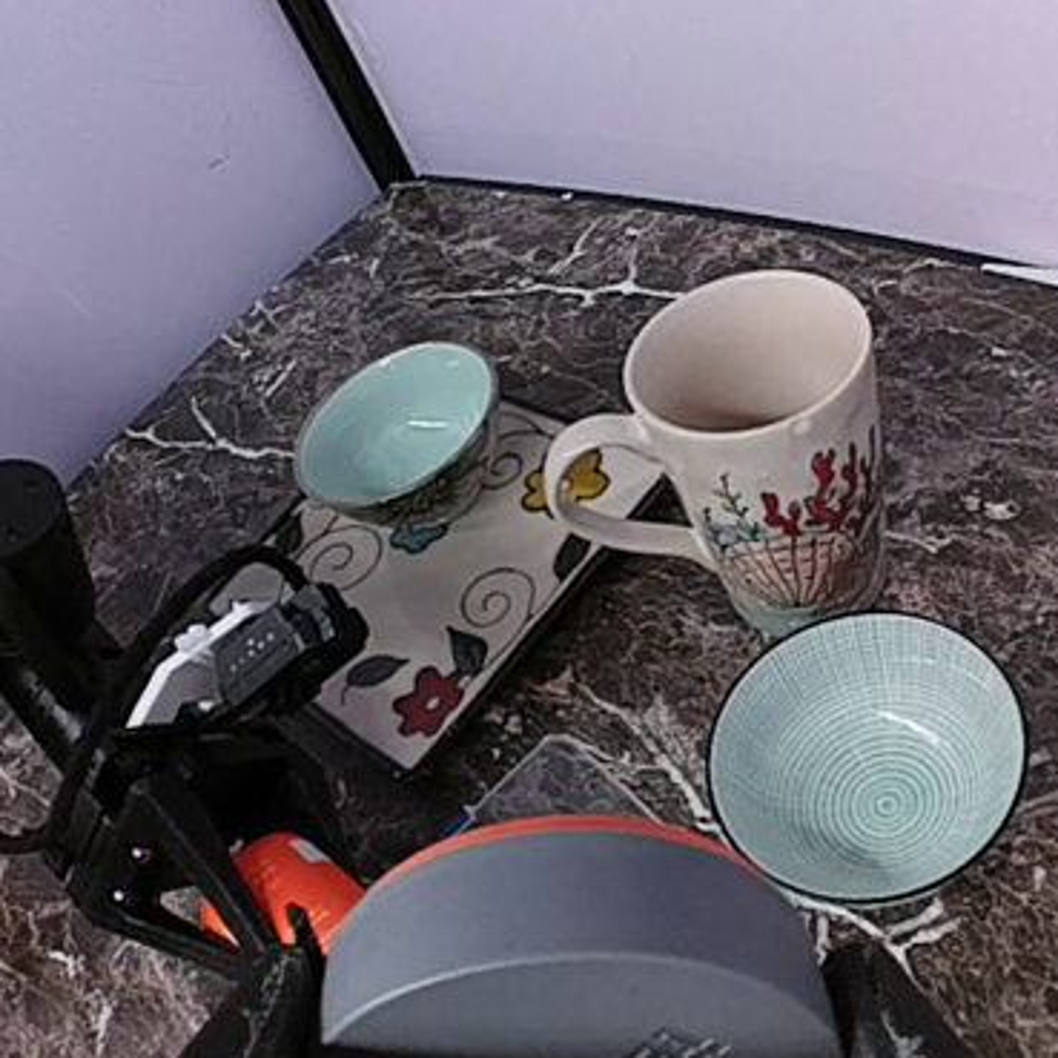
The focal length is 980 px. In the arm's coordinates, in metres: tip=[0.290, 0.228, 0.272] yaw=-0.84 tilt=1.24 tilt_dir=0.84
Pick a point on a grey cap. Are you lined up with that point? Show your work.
Grey cap: at (569, 984)
Going straight down, the gripper lands at: (573, 997)
Offset right in the image ≈ 0.008 m
Offset up in the image ≈ -0.006 m
Image right, in the arm's axes = (cos(yaw), sin(yaw)) = (cos(-0.84), sin(-0.84)) = (0.667, -0.745)
Image up, in the arm's axes = (-sin(yaw), cos(yaw)) = (0.745, 0.667)
Move = offset right · image right + offset up · image up = 0.008 · (0.667, -0.745) + (-0.006) · (0.745, 0.667) = (0.001, -0.010) m
Target = tip + move = (0.290, 0.228) + (0.001, -0.010) = (0.291, 0.218) m
Distance to move = √(0.001² + (-0.010)²) = 0.010 m
Lined up (within 0.02 m)? 0.010 < 0.02, so yes
